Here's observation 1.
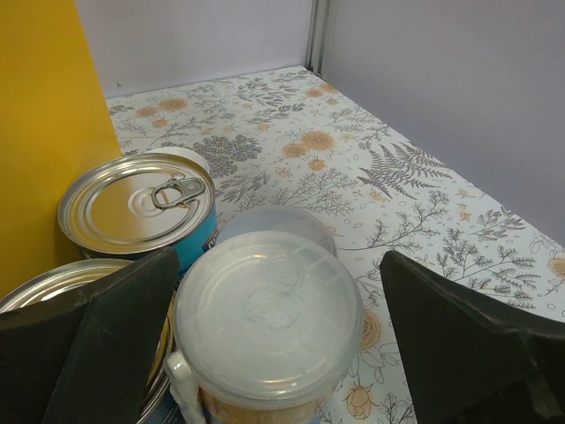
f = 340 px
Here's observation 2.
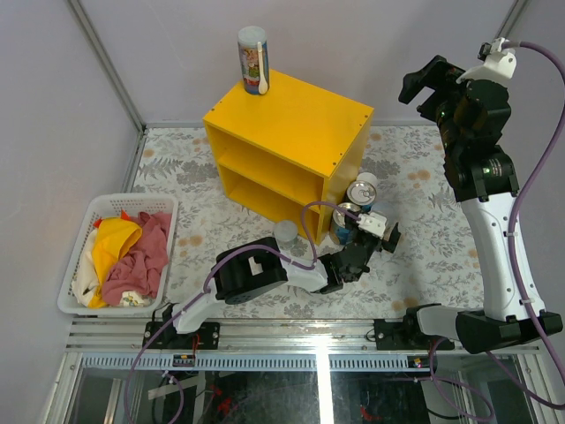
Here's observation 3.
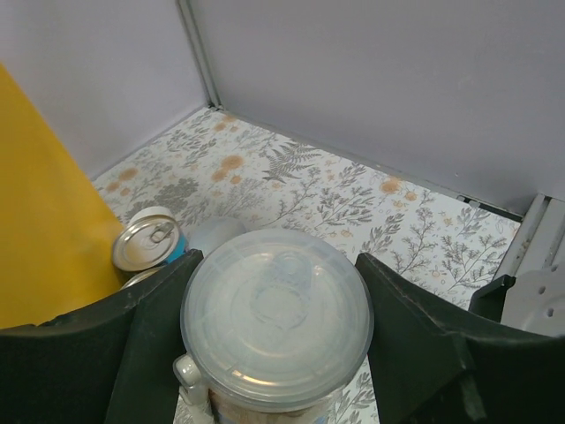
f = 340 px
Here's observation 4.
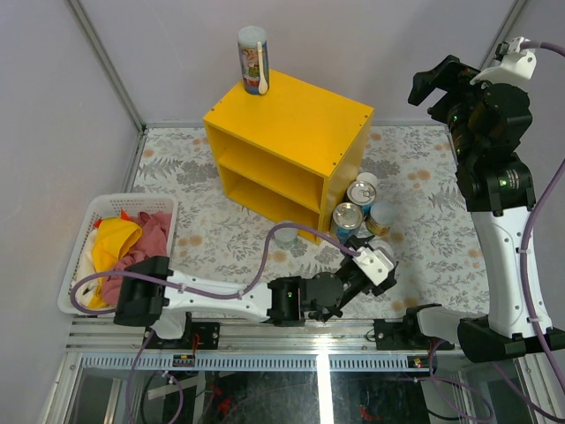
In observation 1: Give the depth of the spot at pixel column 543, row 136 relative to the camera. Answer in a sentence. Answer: The z-distance from the camera to the spot at pixel column 543, row 136 is 38.6cm.
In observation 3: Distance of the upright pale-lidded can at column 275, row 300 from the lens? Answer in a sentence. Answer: In camera coordinates, the upright pale-lidded can at column 275, row 300 has a depth of 11.6cm.
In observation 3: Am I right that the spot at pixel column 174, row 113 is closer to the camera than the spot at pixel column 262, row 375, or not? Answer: No.
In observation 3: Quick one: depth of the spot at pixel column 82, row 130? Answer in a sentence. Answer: The spot at pixel column 82, row 130 is at a depth of 68.6cm.
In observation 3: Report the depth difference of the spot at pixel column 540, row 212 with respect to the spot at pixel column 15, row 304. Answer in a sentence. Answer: Measured from the camera, the spot at pixel column 540, row 212 sits behind the spot at pixel column 15, row 304 by 25.6cm.
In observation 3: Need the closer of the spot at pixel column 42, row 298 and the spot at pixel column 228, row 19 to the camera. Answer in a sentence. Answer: For the spot at pixel column 42, row 298 versus the spot at pixel column 228, row 19, closer to the camera is the spot at pixel column 42, row 298.
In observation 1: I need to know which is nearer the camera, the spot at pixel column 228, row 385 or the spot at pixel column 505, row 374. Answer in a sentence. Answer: Of the spot at pixel column 228, row 385 and the spot at pixel column 505, row 374, the camera is closer to the spot at pixel column 505, row 374.
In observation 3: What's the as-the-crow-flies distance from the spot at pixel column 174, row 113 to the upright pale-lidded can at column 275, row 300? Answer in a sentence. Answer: Taking depth into account, the spot at pixel column 174, row 113 and the upright pale-lidded can at column 275, row 300 are 81.0cm apart.
